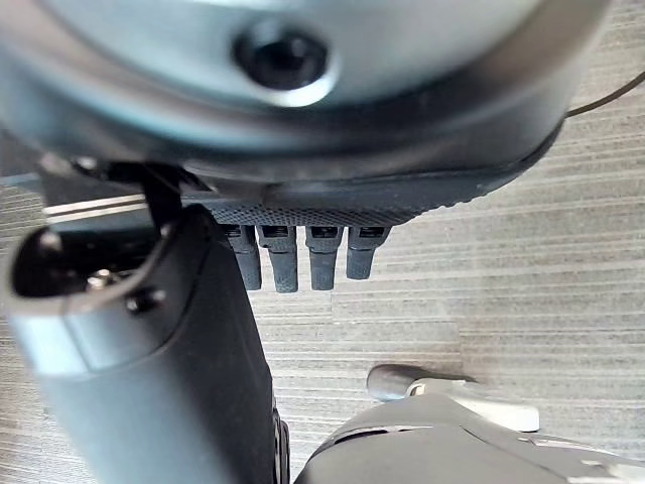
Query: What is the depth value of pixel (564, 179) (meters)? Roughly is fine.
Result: Maybe 0.53m.
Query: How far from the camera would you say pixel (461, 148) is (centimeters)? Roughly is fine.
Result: It's 6cm away.
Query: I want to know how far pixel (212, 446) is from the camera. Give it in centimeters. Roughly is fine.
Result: It's 6cm away.
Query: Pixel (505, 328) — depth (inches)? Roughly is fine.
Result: Estimated at 22in.
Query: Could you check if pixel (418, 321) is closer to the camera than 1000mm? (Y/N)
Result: Y
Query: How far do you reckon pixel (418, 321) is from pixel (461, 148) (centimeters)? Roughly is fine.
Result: roughly 57cm
